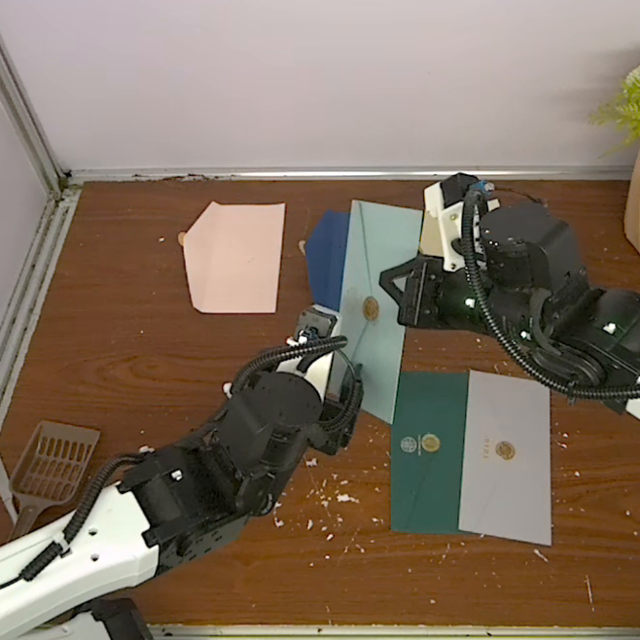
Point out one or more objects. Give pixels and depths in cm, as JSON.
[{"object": "pink envelope", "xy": [233, 252], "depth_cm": 112.9}]
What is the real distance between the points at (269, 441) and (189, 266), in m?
0.581
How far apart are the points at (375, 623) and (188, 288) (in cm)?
53.1
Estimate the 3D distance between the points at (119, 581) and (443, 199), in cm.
41.5
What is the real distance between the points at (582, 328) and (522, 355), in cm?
4.9
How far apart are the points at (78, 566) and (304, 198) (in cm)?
78.0
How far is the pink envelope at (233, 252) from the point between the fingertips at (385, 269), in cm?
45.7
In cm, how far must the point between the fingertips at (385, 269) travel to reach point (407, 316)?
10.2
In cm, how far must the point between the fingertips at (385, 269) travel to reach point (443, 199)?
10.5
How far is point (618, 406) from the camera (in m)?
0.525
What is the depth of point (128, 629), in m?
0.673
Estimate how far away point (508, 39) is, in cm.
104.3
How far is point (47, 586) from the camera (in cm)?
47.1
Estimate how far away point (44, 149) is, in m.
1.199
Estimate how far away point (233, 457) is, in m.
0.556
